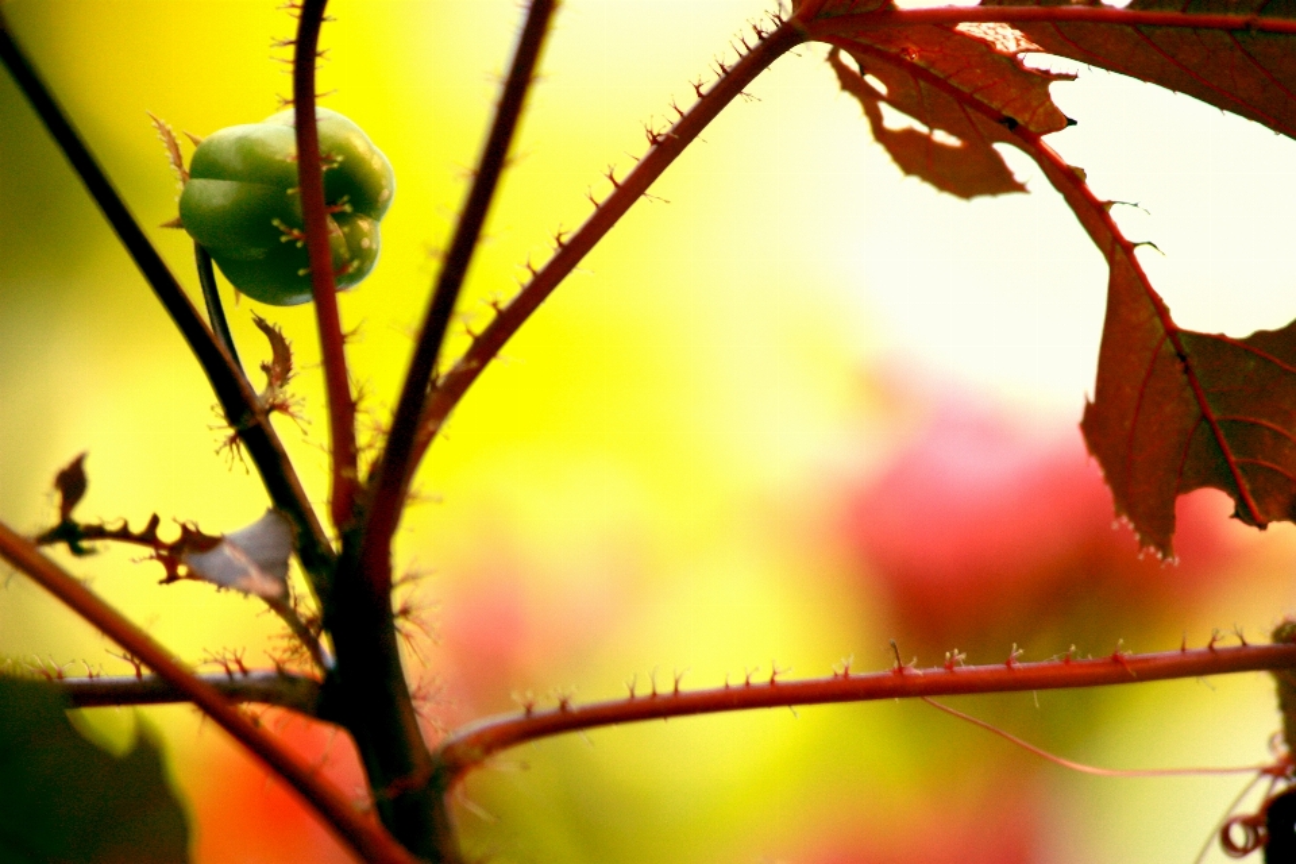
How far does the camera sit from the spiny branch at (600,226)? It's roughly 3.4 inches from the lens.
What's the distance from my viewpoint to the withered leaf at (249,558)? It's 3.0 inches away.
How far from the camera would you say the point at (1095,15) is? Roughly 3.7 inches from the viewpoint.
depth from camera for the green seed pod About 3.5 inches.
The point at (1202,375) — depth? Somewhere near 4.0 inches.
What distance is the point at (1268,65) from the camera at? Maybe 3.7 inches.
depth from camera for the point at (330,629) It's 3.2 inches away.
